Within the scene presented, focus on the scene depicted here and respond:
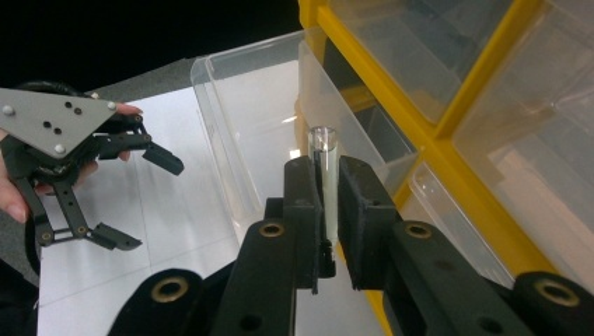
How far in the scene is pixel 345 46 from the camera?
184 millimetres

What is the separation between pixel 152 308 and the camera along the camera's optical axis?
0.168 feet

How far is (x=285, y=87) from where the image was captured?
9.69 inches

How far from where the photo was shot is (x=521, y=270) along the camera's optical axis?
112 millimetres

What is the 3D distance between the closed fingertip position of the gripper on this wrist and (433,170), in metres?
0.063

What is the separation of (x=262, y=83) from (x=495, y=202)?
0.172 m

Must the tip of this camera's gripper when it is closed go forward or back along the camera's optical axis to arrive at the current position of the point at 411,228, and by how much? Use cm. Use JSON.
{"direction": "back", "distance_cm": 4.1}

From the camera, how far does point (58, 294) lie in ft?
0.989

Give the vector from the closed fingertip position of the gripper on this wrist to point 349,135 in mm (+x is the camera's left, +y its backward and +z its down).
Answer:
(-23, -74, -26)

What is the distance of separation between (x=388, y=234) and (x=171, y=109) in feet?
1.399

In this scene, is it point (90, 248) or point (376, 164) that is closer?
point (376, 164)

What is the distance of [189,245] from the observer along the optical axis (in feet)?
1.084

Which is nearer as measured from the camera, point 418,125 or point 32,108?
point 418,125

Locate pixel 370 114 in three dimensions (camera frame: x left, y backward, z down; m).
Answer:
(-0.074, -0.306, -0.054)

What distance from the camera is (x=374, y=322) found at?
0.947 ft

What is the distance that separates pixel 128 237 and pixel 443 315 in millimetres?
272

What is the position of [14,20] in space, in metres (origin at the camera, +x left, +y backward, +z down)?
(0.947, -1.022, -0.496)

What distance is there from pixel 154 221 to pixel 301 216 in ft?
1.044

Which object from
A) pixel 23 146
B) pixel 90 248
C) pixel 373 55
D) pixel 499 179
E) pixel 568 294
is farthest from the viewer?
pixel 90 248

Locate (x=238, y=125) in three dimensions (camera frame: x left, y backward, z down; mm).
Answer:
(50, -264, -37)

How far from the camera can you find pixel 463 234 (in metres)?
0.137

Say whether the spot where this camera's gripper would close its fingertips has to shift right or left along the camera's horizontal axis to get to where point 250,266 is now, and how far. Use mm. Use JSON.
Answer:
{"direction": "left", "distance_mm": 18}

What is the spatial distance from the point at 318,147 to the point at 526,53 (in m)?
0.074

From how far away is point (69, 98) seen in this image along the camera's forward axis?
0.744 ft

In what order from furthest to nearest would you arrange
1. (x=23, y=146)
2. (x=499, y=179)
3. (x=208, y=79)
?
(x=23, y=146) > (x=208, y=79) > (x=499, y=179)

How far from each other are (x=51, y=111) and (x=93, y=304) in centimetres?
19.4
